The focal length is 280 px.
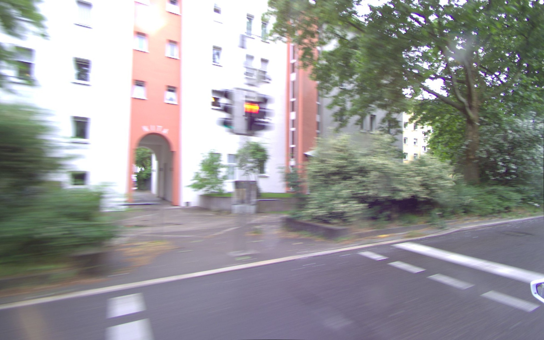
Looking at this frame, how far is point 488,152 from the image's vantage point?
11236 mm

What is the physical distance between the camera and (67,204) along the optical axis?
438 cm

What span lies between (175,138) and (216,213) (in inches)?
262

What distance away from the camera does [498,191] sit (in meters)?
10.4

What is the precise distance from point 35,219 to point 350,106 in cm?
849

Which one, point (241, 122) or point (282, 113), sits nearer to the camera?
point (241, 122)

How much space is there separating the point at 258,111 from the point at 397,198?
15.7ft

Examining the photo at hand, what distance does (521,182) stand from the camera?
11.7m

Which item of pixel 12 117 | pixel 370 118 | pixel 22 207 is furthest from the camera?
pixel 370 118

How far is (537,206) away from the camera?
39.1 ft

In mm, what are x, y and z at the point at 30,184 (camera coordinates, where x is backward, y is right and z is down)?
(-4868, -4250, 216)

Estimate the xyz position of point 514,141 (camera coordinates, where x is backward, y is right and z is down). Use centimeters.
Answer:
(-1096, 943, -116)

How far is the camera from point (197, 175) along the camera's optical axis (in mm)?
14491

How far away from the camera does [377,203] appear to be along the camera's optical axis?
7.40m

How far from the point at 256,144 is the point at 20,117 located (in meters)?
9.98

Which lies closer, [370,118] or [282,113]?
[282,113]

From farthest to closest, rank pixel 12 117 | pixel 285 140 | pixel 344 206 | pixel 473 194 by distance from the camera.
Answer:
pixel 285 140
pixel 473 194
pixel 344 206
pixel 12 117

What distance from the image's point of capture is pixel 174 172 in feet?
55.3

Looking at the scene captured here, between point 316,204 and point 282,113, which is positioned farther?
point 282,113

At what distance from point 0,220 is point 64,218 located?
667 mm

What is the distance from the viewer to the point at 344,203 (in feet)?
22.7

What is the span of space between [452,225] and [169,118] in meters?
15.1

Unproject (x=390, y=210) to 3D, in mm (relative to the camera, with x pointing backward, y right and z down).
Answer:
(-7664, 3189, 1004)
